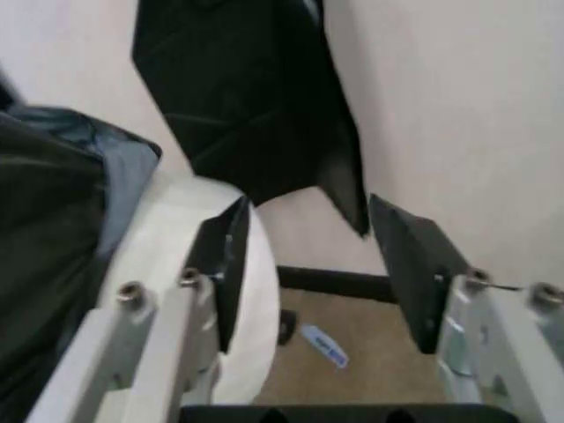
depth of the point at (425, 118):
34.3 cm
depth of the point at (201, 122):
41.1 cm
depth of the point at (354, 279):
55.9 cm
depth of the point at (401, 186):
40.9 cm
